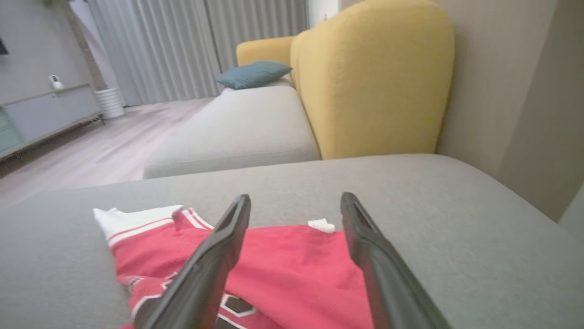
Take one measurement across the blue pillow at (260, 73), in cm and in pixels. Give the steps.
Physical size ≈ 54.0 cm
Edges: (221, 84), (288, 66)
Size in pixels = √((288 - 221)² + (84 - 66)²) = 69 px
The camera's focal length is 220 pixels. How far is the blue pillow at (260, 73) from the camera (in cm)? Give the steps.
Distance = focal length · physical size / size in pixels = 220 · 54.0 / 69 = 172.2 cm
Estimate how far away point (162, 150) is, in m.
0.720
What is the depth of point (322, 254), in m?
0.247
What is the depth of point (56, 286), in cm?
26.5
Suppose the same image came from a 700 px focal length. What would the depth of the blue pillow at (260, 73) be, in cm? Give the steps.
Distance = focal length · physical size / size in pixels = 700 · 54.0 / 69 = 547.8 cm
